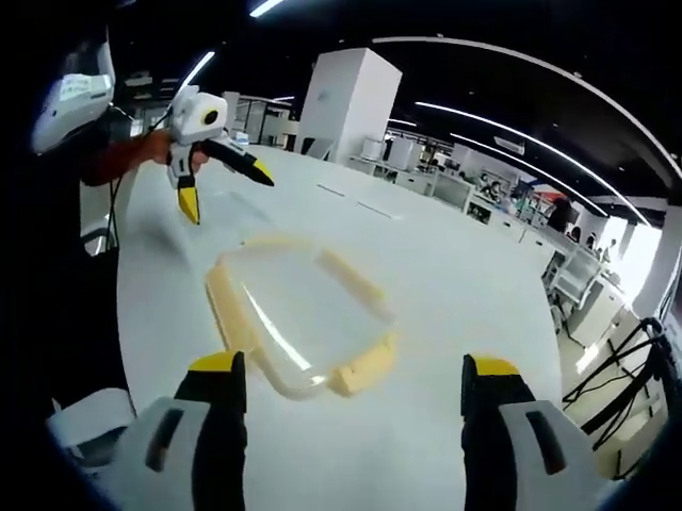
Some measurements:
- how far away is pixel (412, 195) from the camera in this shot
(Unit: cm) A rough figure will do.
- 103 centimetres
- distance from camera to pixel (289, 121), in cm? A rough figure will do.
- 373 centimetres
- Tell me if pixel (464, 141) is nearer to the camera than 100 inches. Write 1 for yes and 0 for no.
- 0
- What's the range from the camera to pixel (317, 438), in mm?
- 111 millimetres
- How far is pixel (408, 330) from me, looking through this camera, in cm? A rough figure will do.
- 23 centimetres
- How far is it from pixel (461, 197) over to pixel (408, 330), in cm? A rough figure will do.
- 229 centimetres
